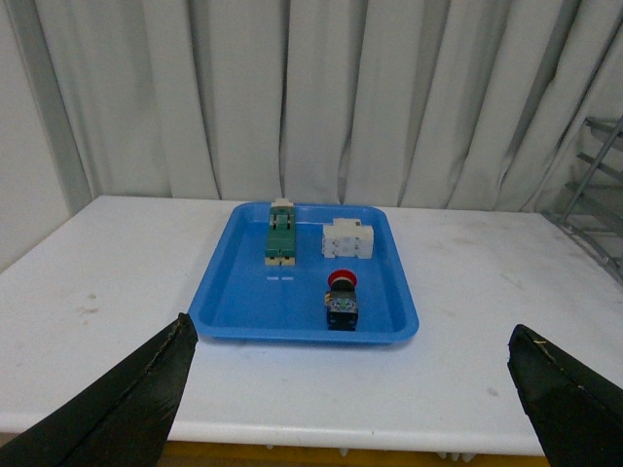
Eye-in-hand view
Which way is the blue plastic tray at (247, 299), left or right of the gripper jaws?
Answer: left
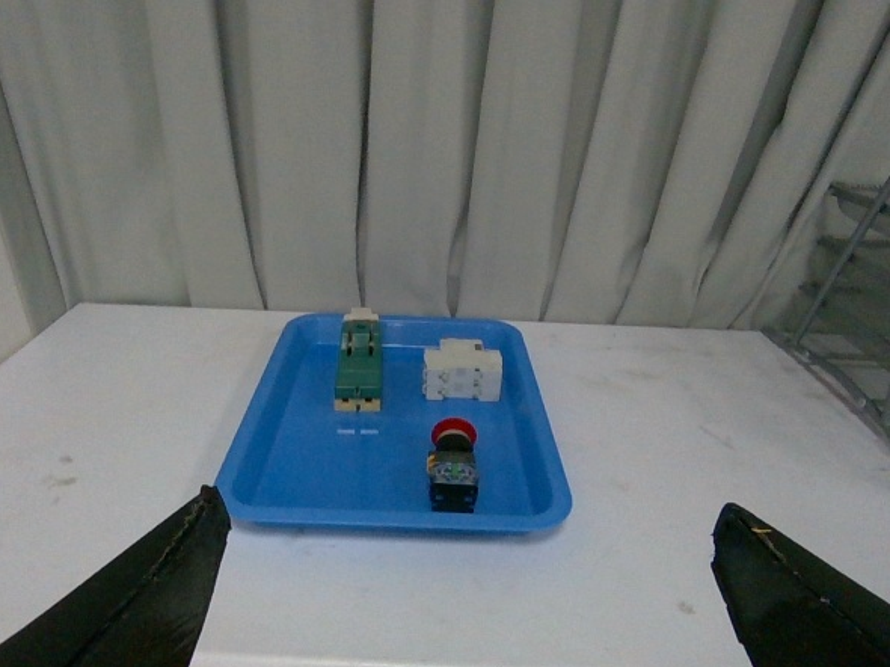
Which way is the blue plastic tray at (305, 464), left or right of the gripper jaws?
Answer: left
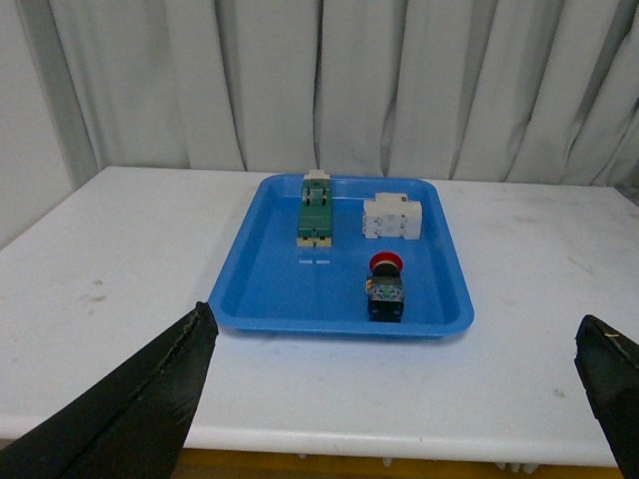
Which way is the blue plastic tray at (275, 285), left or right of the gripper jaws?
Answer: left
